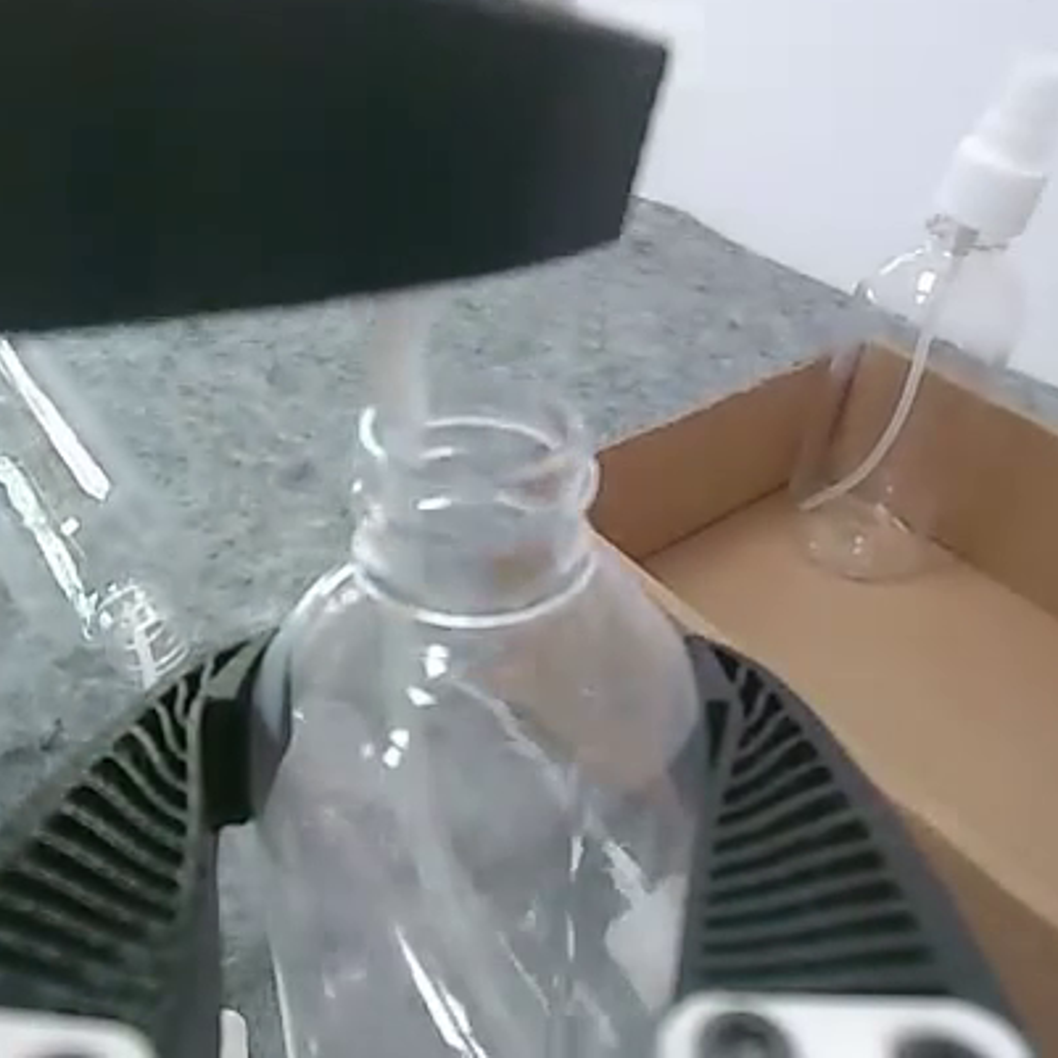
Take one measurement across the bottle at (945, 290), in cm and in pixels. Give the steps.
Actual size ≈ 14.8 cm
Edges: (839, 571), (1035, 55)
Size in pixels = √((1035 - 839)² + (571 - 55)²) = 552 px
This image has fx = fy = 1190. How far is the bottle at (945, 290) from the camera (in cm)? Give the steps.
Distance = focal length · actual size / size in pixels = 1190 · 14.8 / 552 = 31.9 cm
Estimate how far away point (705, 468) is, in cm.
34.1
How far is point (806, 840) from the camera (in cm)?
9.2
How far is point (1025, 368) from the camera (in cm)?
48.1
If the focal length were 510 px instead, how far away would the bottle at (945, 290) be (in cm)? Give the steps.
Distance = focal length · actual size / size in pixels = 510 · 14.8 / 552 = 13.7 cm
